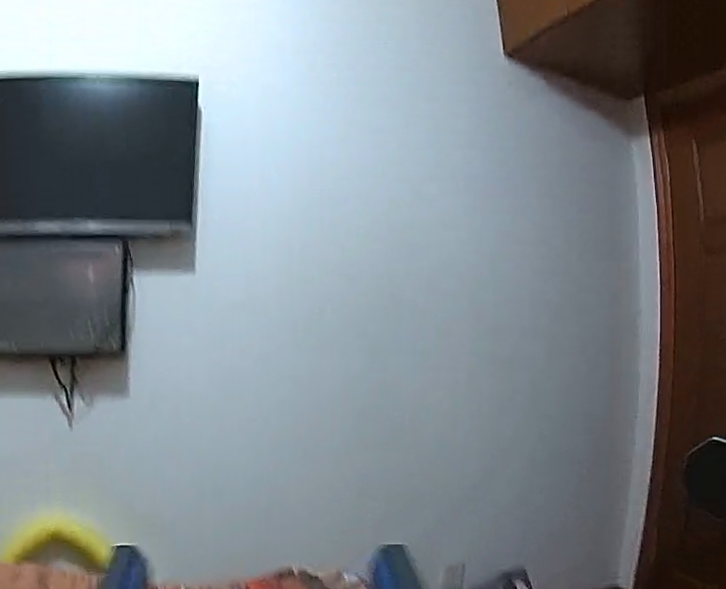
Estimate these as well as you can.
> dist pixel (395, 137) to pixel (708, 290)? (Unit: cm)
122 centimeters
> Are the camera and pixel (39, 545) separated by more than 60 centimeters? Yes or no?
yes
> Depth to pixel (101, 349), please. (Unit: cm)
138 centimeters
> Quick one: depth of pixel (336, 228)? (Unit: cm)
173 centimeters
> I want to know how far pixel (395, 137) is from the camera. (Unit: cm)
184 centimeters
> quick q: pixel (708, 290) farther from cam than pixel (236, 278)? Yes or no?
yes
